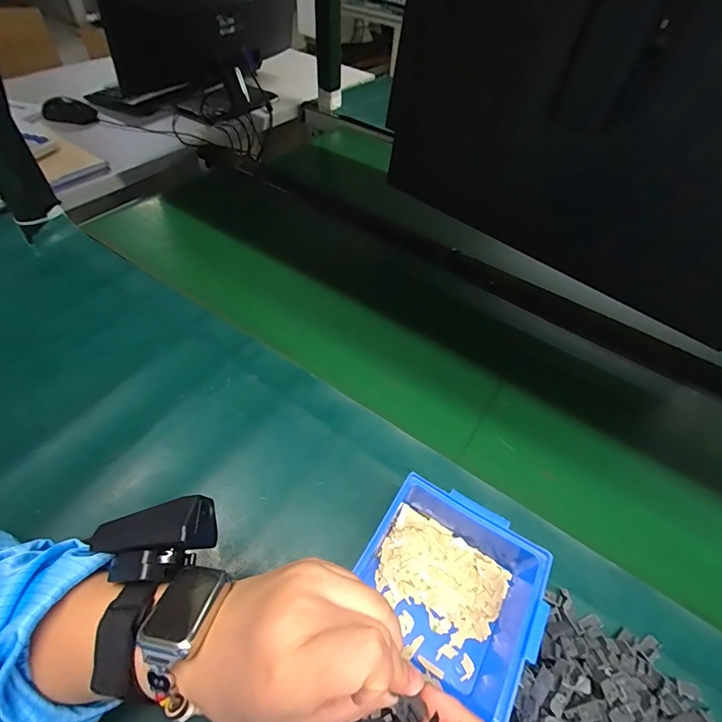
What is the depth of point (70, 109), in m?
0.79
